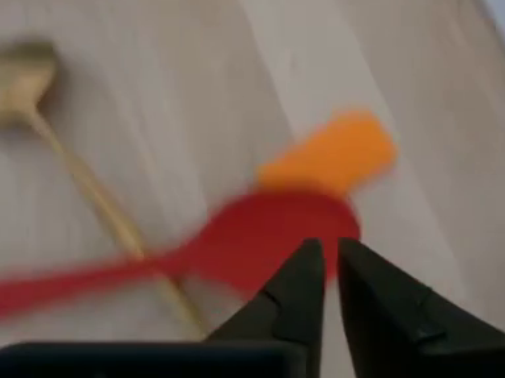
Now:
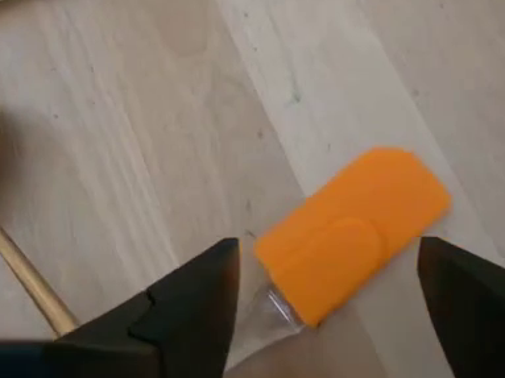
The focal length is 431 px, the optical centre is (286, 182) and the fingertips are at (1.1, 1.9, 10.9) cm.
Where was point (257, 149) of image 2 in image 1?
[262, 103]
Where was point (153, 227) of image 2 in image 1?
[177, 151]
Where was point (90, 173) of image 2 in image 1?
[128, 108]
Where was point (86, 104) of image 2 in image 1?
[127, 57]
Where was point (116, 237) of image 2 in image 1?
[146, 156]
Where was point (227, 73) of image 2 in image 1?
[243, 48]
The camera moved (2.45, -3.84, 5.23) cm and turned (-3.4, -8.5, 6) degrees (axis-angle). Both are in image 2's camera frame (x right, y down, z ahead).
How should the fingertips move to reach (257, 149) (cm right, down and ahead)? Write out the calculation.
Match in image 1: (262, 103)
Lens distortion: small
Without the rotation = (262, 103) rotated by (3.4, 8.5, -6) degrees = (316, 76)
Parallax in y = 76 − 149 = -73 px
Pixels from centre = 76 − 182 = -106 px
Depth = (focal length × move down − pixels from centre × move ahead) / parallax = (431 × (-3.84) − (-106) × 5.23) / (-73) = (-1655.04 − (-554.38)) / (-73) = -1100.66 / (-73) = 15.1 cm
Right of the camera = (x − centre x) × depth / focal length = (257 − 286) × 15.1 / 431 = -1.0 cm
Down from the camera = (y − centre y) × depth / focal length = (149 − 182) × 15.1 / 431 = -1.2 cm
Offset = (right, down, depth) − fingertips = (-1.0, -1.2, 15.1) − (1.1, 1.9, 10.9) = (-2.1, -3.1, 4.2) cm
Would closing now pinch that exact spot? no
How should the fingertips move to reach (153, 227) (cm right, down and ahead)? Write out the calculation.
Match in image 1: (177, 151)
Lens distortion: small
Without the rotation = (177, 151) rotated by (3.4, 8.5, -6) degrees = (239, 134)
Parallax in y = 134 − 227 = -93 px
Pixels from centre = 134 − 182 = -48 px
Depth = (focal length × move down − pixels from centre × move ahead) / parallax = (431 × (-3.84) − (-48) × 5.23) / (-93) = (-1655.04 − (-251.04)) / (-93) = -1404 / (-93) = 15.1 cm
Right of the camera = (x − centre x) × depth / focal length = (153 − 286) × 15.1 / 431 = -4.7 cm
Down from the camera = (y − centre y) × depth / focal length = (227 − 182) × 15.1 / 431 = 1.6 cm
Offset = (right, down, depth) − fingertips = (-4.7, 1.6, 15.1) − (1.1, 1.9, 10.9) = (-5.8, -0.3, 4.2) cm
Would closing now pinch that exact spot? no
